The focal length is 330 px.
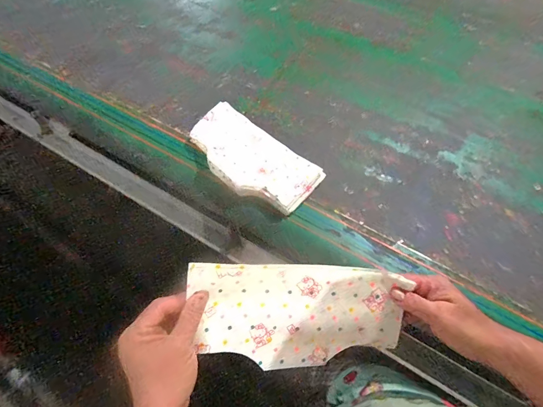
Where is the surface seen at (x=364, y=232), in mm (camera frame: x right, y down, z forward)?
(178, 56, 623)

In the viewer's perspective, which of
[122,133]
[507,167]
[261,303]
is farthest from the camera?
[122,133]

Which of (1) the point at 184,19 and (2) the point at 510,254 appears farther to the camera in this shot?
(1) the point at 184,19

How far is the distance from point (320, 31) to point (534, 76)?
561 millimetres

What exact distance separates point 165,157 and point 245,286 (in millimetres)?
429

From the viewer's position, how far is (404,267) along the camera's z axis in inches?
23.10

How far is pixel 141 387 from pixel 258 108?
623 mm

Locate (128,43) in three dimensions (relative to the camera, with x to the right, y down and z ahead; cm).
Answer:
(-41.6, -46.5, 95.2)

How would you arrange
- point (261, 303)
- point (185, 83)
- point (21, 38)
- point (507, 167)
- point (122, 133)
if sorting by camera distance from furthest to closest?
point (21, 38)
point (185, 83)
point (122, 133)
point (507, 167)
point (261, 303)

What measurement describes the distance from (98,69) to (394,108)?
78.8 centimetres

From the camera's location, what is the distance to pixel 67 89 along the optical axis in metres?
0.845

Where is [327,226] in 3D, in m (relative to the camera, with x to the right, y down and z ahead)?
(0.108, 0.044, 0.630)

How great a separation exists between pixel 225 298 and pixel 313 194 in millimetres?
328

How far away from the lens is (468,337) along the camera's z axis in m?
0.374

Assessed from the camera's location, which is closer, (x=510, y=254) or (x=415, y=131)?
(x=510, y=254)

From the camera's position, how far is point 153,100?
0.816m

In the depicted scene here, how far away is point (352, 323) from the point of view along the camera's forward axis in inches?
17.05

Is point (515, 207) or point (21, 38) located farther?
point (21, 38)

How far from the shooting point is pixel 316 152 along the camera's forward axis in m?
0.716

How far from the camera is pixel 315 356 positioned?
43.7 centimetres

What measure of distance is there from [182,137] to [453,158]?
60.4cm

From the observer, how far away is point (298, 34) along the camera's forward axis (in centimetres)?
95.8

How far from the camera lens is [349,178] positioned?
0.685m
